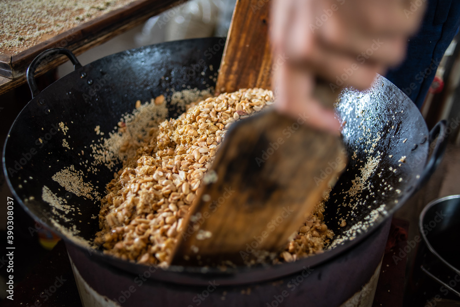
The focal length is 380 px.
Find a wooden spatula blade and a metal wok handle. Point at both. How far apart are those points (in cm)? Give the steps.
Wooden spatula blade: at (258, 190), depth ~ 45.5 cm
Metal wok handle: at (434, 153), depth ~ 44.8 cm
Offset across the image ~ 21.1 cm
Depth offset = 45.5 - 44.8 = 0.7 cm
Straight-line distance = sqrt(offset across the image**2 + depth offset**2) = sqrt(21.1**2 + 0.7**2) = 21.1 cm
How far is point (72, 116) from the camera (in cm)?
66.4
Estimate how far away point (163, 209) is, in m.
0.543
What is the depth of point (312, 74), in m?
0.383
